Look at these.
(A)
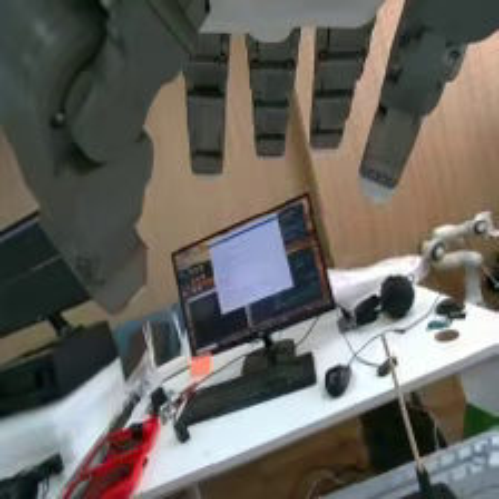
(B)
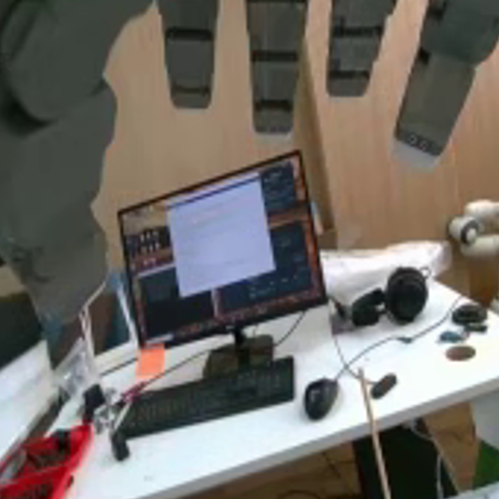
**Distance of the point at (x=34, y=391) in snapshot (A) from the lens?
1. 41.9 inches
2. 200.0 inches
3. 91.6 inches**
1.

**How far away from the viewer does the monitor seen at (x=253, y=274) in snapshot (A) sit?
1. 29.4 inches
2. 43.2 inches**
2.

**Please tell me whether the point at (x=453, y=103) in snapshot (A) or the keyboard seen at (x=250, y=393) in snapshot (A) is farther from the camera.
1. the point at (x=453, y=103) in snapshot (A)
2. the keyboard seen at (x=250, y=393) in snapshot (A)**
1.

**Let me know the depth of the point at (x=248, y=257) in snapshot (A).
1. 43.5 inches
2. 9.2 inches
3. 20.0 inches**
1.

